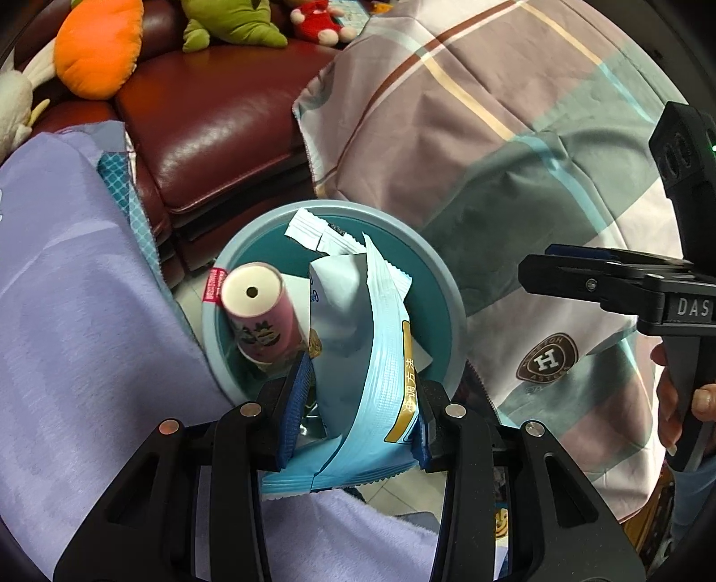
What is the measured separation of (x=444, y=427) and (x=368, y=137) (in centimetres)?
28.0

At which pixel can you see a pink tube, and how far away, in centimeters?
(262, 314), 20.4 centimeters

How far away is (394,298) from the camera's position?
0.313 ft

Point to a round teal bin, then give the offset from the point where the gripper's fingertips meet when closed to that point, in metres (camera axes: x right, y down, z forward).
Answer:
(441, 287), offset (0.093, -0.039, 0.138)

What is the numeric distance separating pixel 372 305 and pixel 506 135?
25.6cm

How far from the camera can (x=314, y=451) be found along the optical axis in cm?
7.6

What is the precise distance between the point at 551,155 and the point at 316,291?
26.0cm

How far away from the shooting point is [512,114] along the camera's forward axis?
21.1 centimetres

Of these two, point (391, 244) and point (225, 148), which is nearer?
point (391, 244)

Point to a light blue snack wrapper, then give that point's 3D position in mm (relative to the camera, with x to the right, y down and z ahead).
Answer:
[381, 358], at (9, 21, 82)

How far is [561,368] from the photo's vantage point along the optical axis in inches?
9.44

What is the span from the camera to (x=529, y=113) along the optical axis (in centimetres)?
20.3

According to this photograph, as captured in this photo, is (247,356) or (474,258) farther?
(474,258)

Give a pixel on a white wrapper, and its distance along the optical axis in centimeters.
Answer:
(313, 231), 11.8 centimeters

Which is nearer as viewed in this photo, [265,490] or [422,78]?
[265,490]

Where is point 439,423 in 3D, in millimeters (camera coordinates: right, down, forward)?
(28, 42, 76)

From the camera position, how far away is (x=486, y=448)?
0.190 feet

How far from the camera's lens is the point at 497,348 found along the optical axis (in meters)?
0.261

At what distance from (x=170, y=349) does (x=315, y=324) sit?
0.349ft

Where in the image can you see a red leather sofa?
(210,121)

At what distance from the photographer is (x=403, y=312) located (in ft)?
0.309

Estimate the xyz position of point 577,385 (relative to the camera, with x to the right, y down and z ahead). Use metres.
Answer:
(0.311, 0.129, 0.264)
